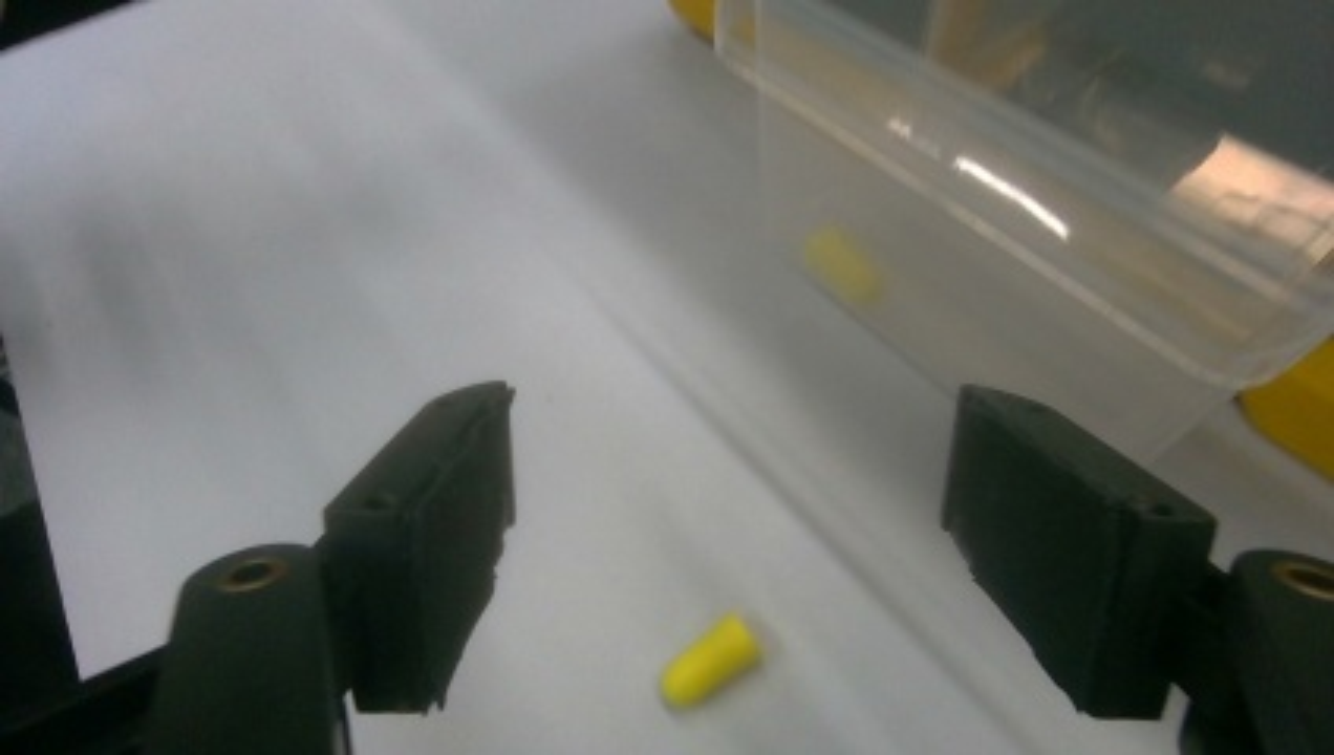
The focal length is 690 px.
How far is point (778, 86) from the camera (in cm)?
13.6
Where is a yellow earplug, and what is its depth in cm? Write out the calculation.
Pixel: (712, 662)
Endpoints: (666, 704), (750, 632)
Size in pixels = √((750 − 666)² + (704 − 632)²) = 111 px
Actual size ≈ 2.5 cm
Distance = focal length × actual size ÷ size in pixels = 690 × 2.5 ÷ 111 = 15.5 cm
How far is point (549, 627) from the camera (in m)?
0.175
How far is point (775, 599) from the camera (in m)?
0.174
